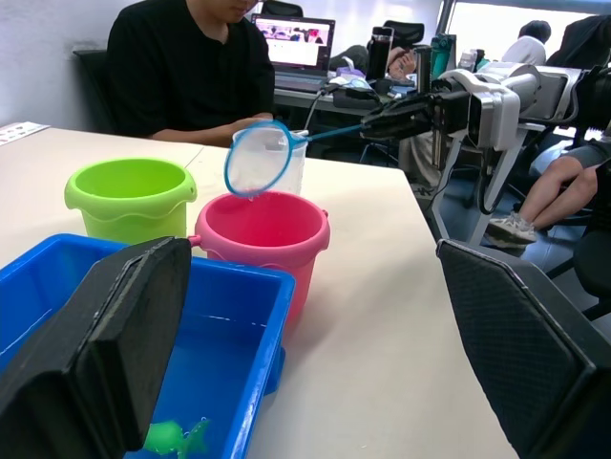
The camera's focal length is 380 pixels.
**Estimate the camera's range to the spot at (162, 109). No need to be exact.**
That's 37 in.

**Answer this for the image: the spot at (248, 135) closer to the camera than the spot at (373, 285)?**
Yep.

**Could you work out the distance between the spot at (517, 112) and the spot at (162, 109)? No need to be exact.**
Approximately 33 in.

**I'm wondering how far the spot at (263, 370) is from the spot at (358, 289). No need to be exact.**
Somewhere around 9 in.

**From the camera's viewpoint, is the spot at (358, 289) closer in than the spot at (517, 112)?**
Nope.

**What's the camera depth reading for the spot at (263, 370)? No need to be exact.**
Looks like 8 in.

